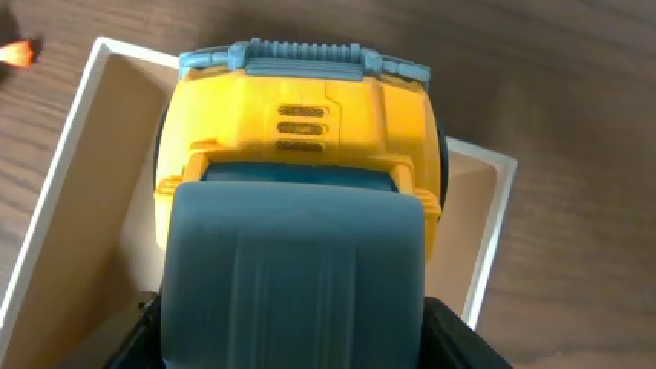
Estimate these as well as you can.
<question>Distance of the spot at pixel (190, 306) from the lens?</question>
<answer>2.9 inches</answer>
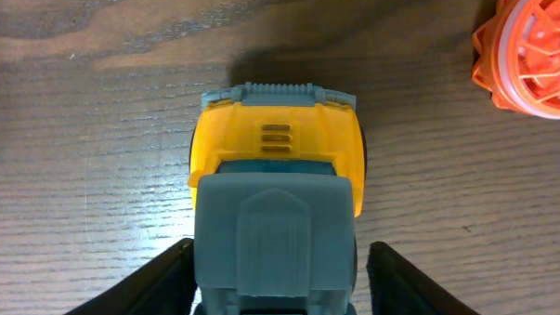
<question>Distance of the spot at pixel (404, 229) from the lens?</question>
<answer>5.7 inches</answer>
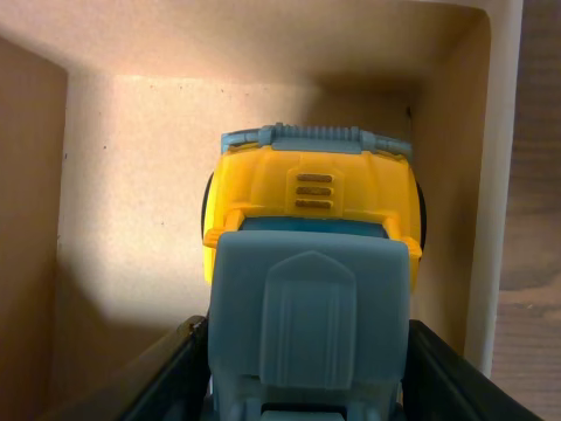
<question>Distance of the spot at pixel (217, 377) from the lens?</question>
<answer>3.0 inches</answer>
